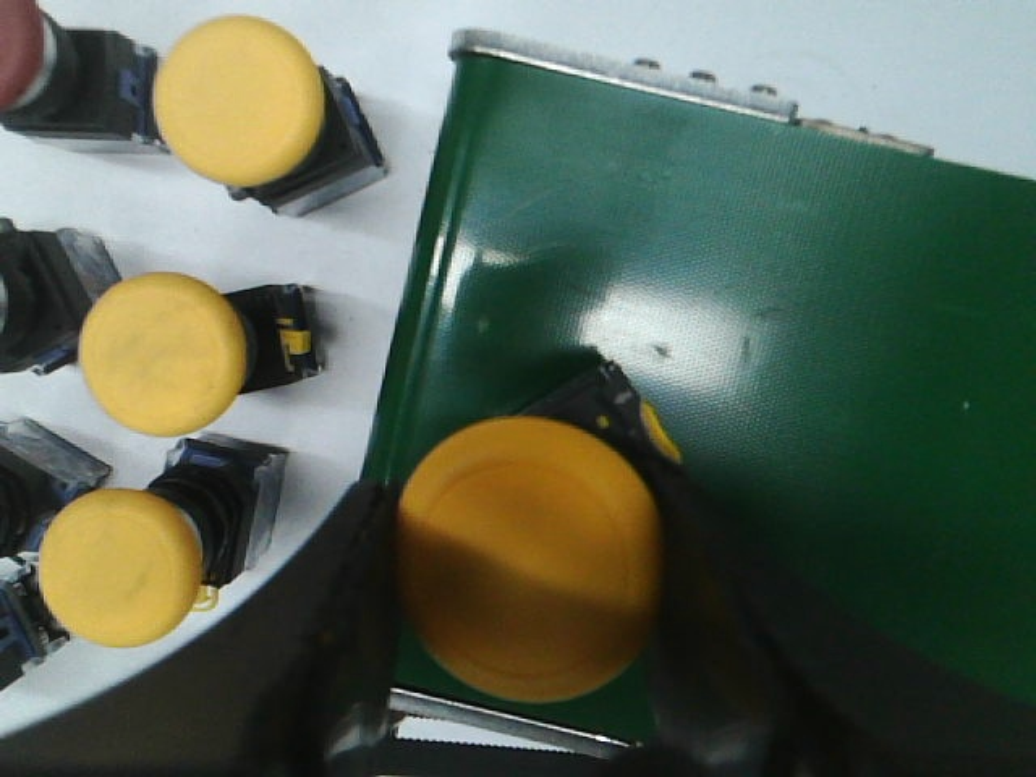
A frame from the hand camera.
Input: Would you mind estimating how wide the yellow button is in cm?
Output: 3.6
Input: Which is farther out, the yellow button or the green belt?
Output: green belt
